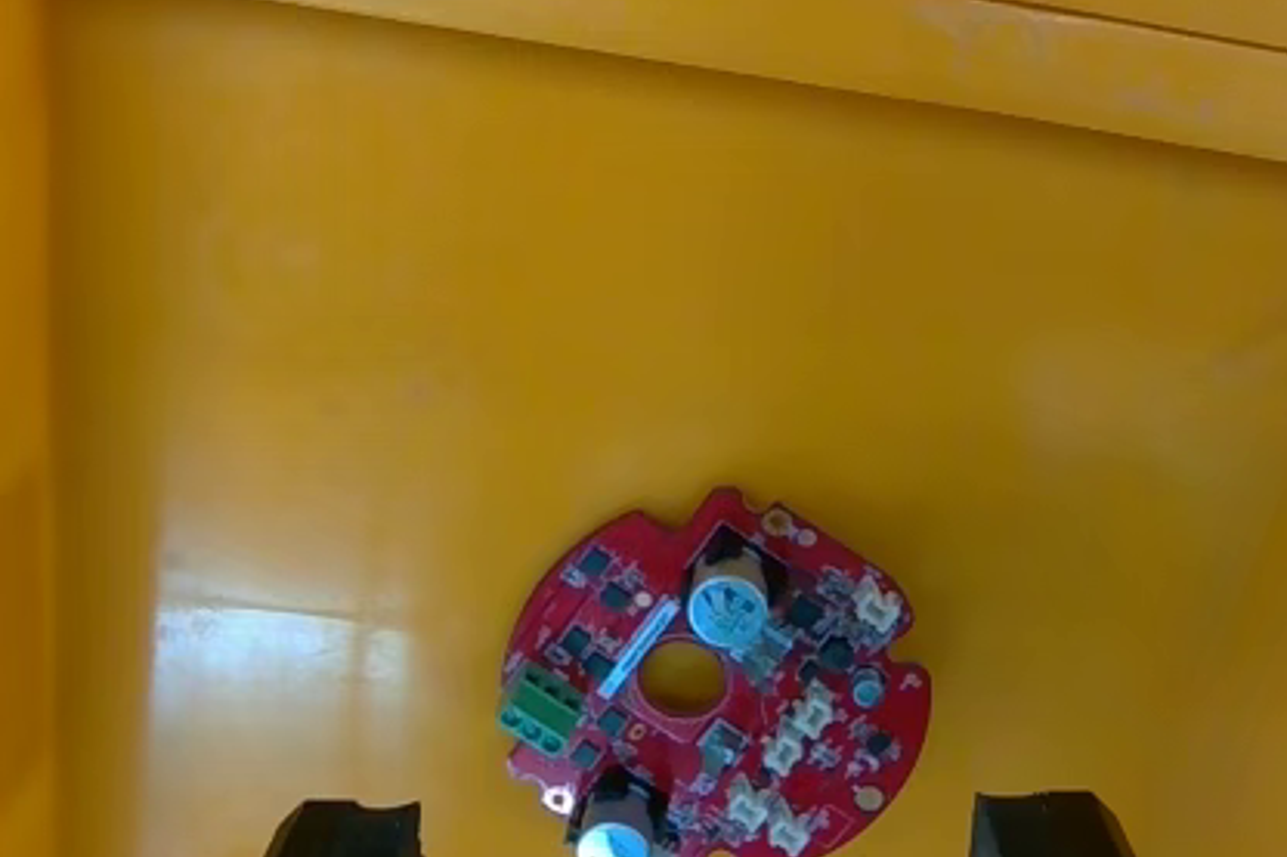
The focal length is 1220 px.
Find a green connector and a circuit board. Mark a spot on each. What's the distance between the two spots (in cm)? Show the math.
Green connector: pixel (549, 713), depth ≈ 25.9 cm
Circuit board: pixel (805, 725), depth ≈ 26.1 cm
Offset across the image ≈ 5.5 cm
Depth offset = 26.1 - 25.9 = 0.2 cm
Distance = √(offset across the image² + depth offset²) = √(5.5² + 0.2²) = 5.5 cm
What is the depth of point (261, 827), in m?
0.280
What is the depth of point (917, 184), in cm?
23.8
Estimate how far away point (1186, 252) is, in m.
0.246
